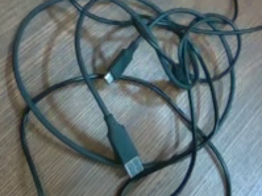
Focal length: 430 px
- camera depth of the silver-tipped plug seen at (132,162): 31.1 centimetres
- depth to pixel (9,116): 28.4 centimetres
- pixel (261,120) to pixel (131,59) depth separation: 5.7 centimetres
